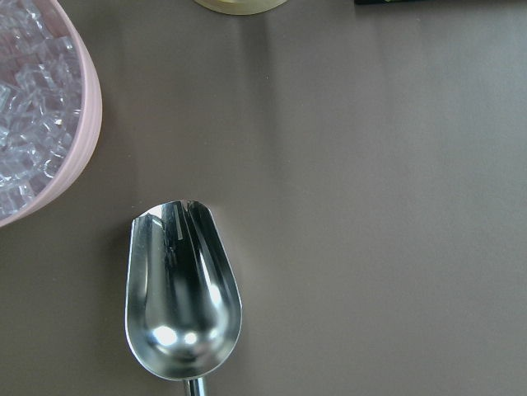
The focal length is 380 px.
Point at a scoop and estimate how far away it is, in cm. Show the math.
Location: (184, 304)
Edge pixels: (183, 200), (183, 380)
Size in the image = 380 - 200 = 180 px
Actual size ≈ 14.9 cm
Depth = focal length × actual size / size in the image = 380 × 14.9 / 180 = 31.5 cm
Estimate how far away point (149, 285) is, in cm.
32.3
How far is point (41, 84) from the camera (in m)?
0.309
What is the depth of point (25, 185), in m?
0.284
